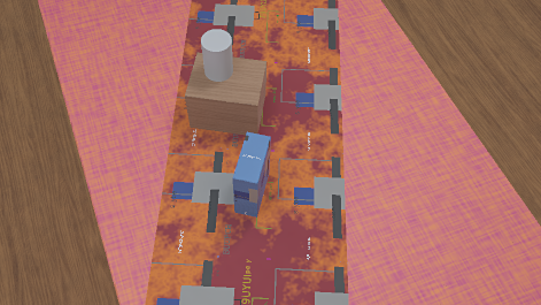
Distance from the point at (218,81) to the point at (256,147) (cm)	12.7
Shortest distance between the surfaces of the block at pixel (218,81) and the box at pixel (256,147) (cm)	5.5
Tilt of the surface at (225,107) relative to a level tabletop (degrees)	89
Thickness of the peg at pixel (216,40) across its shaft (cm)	3.8
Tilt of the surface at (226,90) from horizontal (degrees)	0
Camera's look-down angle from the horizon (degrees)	56
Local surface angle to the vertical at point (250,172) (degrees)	90
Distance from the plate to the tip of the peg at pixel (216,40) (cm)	5.4
